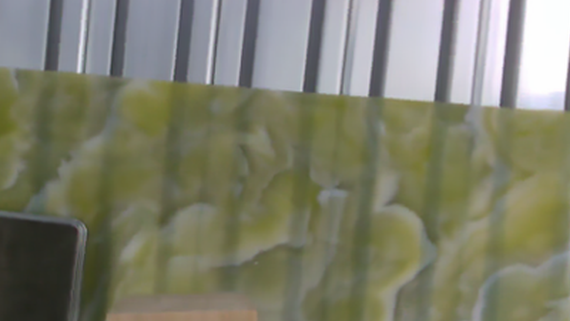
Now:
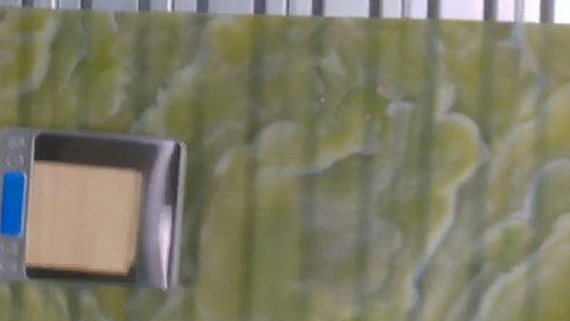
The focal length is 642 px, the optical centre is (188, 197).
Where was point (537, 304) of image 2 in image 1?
out of view
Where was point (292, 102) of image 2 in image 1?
[213, 182]
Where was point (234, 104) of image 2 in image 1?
[147, 182]
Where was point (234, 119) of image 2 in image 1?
[146, 198]
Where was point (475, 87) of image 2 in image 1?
[421, 177]
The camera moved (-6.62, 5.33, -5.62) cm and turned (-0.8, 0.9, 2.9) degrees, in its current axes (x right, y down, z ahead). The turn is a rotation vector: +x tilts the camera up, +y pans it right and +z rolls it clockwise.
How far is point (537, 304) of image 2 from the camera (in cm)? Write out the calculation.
Match in image 1: out of view, so can't triangulate
Estimated depth: about 46.7 cm
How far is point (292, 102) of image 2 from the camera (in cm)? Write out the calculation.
Match in image 1: (213, 182)
Lens distortion: small
Corrected for the turn = (213, 182) rotated by (0.8, -0.9, -2.9) degrees = (202, 172)
Parallax in x = 202 - 292 = -90 px
Pixels from centre = 202 - 188 = 14 px
Depth = (focal length * move right - pixels from centre * move ahead) / parallax = (642 * (-6.62) - 14 * (-5.62)) / (-90) = (-4250.04 - (-78.68)) / (-90) = -4171.36 / (-90) = 46.3 cm
